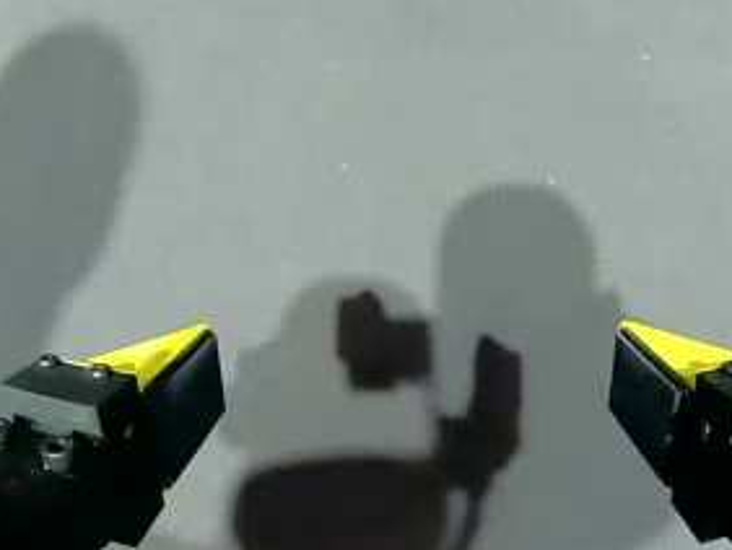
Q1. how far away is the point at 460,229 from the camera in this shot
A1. It's 9.9 in away.

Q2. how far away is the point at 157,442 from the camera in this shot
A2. It's 3.5 in away.

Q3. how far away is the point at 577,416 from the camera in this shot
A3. It's 9.6 in away.

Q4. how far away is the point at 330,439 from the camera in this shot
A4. It's 10.0 in away.

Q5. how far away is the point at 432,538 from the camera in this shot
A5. It's 9.8 in away.

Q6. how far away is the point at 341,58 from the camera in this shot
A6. It's 10.3 in away.

